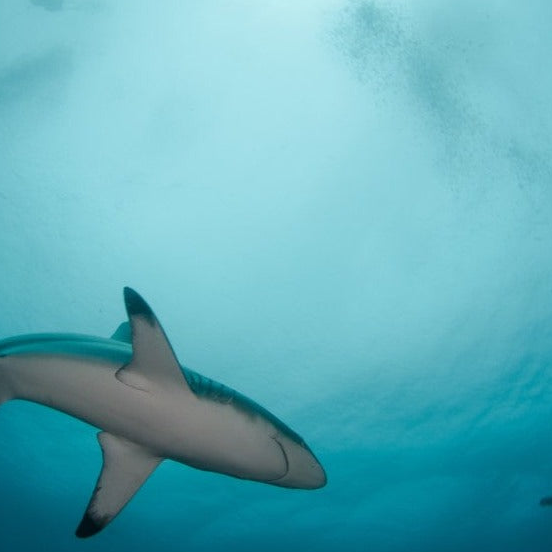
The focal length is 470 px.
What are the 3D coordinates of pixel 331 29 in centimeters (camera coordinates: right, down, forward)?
(119, -533, 1066)

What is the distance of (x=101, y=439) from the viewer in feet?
10.5

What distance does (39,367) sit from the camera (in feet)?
9.03

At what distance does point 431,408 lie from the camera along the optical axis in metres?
17.3

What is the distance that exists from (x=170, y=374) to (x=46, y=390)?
0.84 metres

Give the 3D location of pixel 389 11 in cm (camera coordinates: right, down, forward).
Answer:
(238, -555, 1042)

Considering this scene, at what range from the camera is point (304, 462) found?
2.74 meters

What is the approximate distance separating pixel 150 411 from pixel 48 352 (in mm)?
710

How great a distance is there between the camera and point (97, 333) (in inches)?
584

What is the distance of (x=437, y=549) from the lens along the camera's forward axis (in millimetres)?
27417

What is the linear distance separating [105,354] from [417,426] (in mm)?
17397

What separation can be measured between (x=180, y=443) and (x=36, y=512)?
1070 inches

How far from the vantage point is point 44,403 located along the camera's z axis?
2930 millimetres

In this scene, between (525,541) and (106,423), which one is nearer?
(106,423)

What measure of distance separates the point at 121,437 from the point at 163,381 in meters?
0.78

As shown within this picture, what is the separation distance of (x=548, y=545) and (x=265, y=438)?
35114 mm

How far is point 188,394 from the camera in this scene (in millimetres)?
2747

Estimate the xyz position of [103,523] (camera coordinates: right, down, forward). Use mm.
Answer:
(-1213, 1746, 3207)

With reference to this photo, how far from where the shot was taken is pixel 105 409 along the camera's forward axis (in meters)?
2.95
